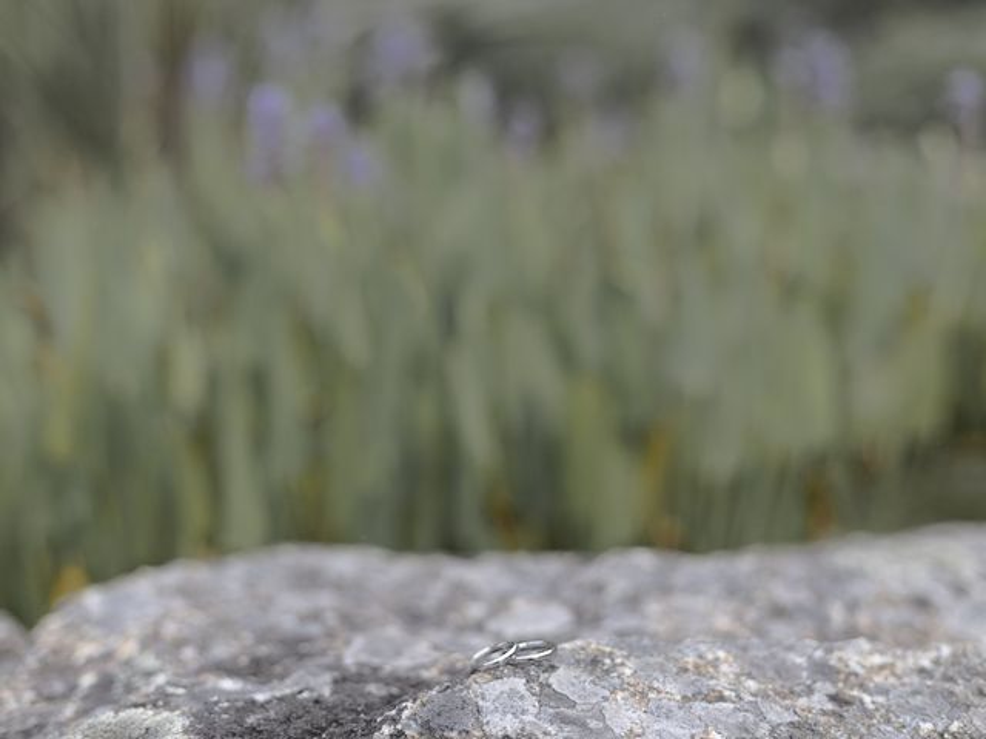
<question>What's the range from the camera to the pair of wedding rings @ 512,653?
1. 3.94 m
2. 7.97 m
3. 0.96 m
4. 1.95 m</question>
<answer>3</answer>
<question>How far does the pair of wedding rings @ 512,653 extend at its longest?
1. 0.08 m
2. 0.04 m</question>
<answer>2</answer>
